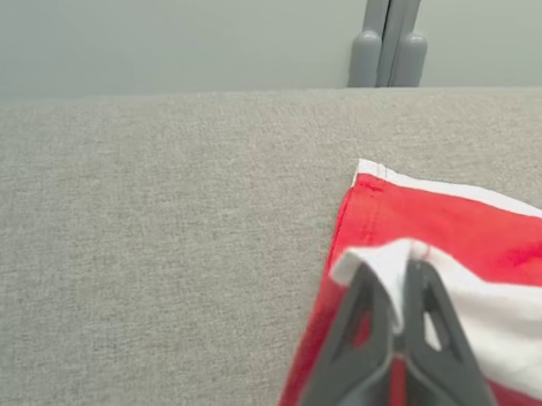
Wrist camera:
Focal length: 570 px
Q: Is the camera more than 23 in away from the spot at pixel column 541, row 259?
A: no
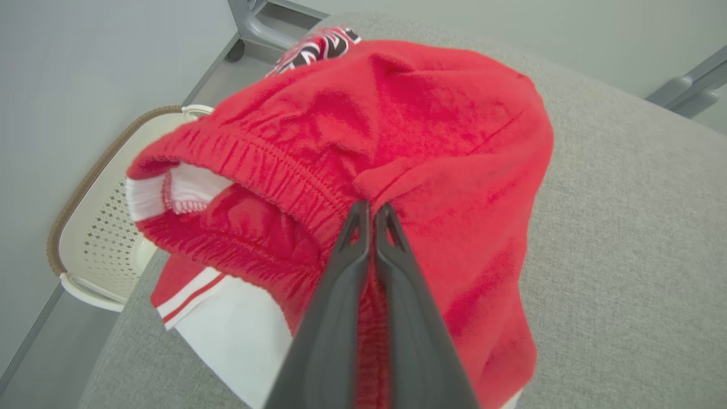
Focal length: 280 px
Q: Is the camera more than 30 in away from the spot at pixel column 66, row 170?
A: no
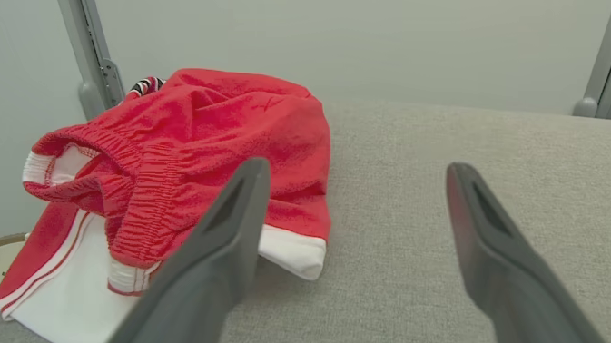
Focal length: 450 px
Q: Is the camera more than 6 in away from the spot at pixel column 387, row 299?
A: yes
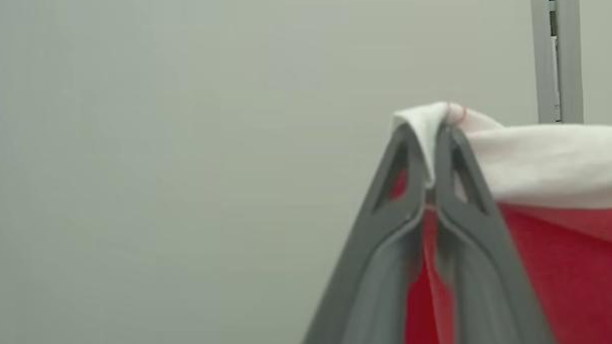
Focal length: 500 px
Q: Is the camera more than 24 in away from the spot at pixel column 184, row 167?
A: yes
